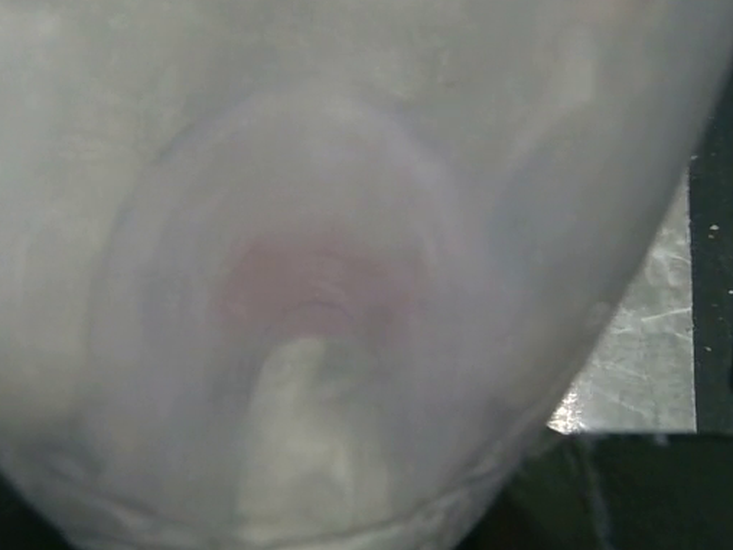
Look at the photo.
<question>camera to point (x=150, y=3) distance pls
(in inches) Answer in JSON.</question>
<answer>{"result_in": 9.2}</answer>
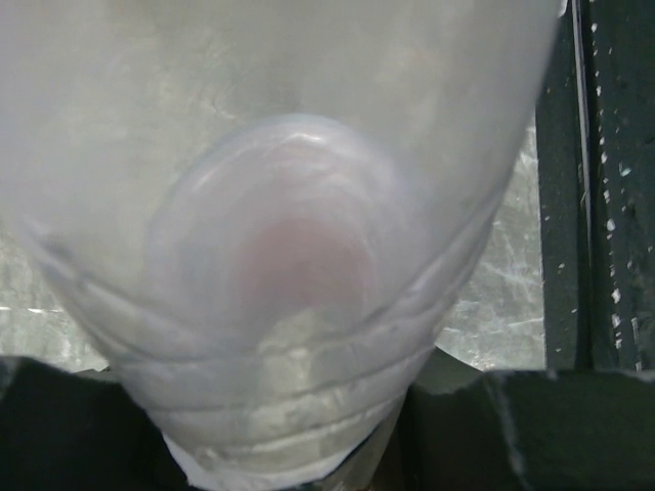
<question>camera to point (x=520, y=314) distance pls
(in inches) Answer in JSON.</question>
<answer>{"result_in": 8.5}</answer>
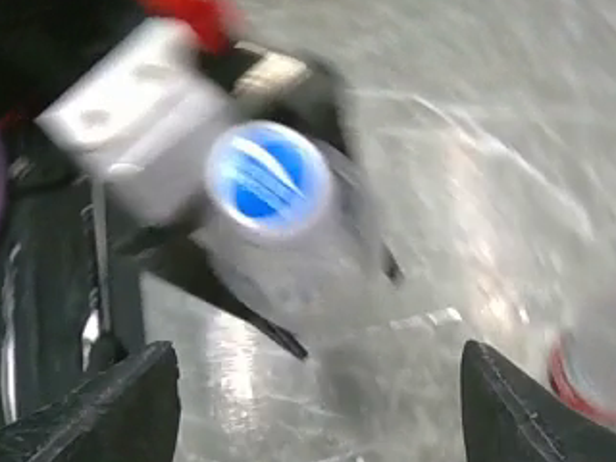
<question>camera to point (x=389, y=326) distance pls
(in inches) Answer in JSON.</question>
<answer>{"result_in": 19.7}</answer>
